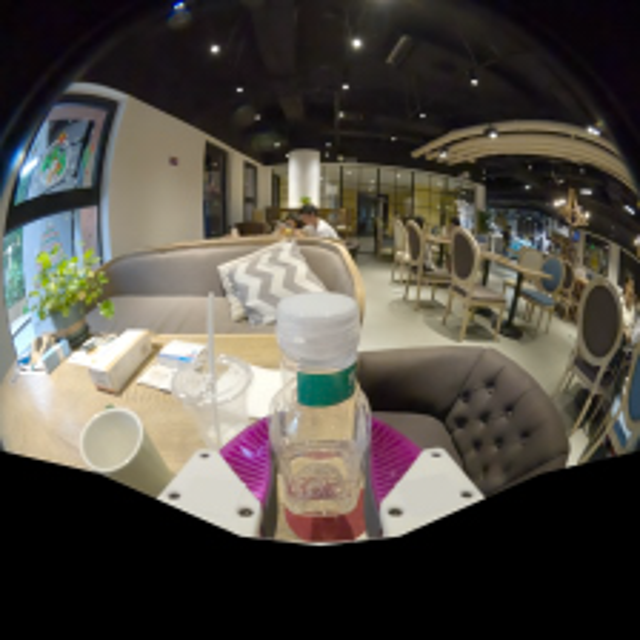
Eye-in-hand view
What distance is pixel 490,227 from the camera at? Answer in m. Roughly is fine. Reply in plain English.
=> Pixel 490,227 lies at roughly 4.9 metres from the camera.
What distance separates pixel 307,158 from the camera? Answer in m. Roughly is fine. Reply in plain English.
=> The photo places pixel 307,158 at a depth of 4.3 metres.
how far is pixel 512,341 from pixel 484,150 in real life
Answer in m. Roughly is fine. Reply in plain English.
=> Measured in 3D, the distance from pixel 484,150 to pixel 512,341 is 3.8 metres.
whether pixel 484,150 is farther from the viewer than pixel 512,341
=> Yes.
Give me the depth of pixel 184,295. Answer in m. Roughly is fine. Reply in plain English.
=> The estimated depth of pixel 184,295 from the camera is 1.3 metres.
